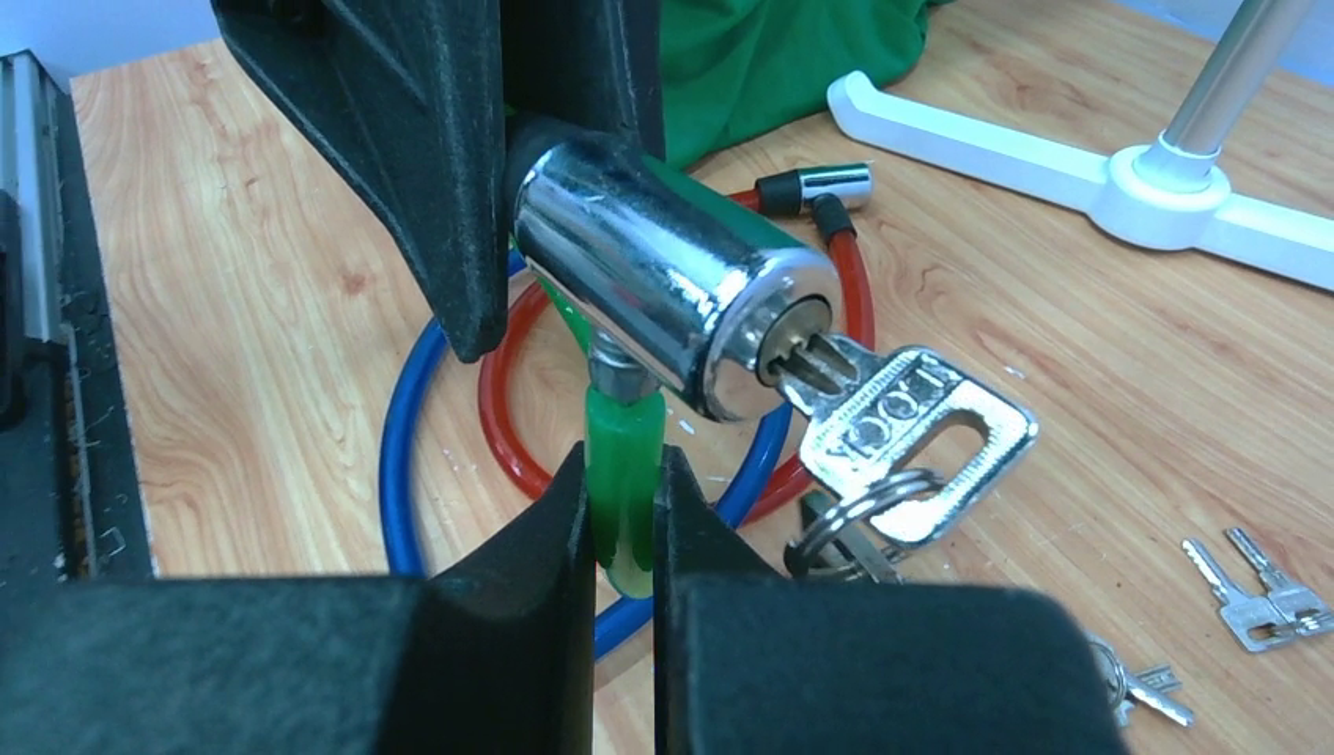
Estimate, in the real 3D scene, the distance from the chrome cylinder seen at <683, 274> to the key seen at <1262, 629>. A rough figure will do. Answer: 281mm
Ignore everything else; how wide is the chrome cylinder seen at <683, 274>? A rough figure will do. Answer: 21mm
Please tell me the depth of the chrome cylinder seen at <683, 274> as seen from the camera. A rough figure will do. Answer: 73mm
